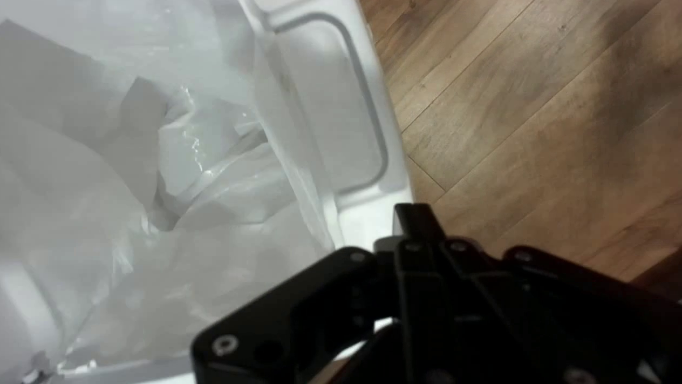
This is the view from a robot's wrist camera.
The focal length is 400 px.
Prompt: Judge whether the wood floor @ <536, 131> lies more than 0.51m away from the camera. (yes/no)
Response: yes

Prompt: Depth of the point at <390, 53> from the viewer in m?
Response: 0.724

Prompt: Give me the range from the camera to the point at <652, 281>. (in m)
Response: 0.812

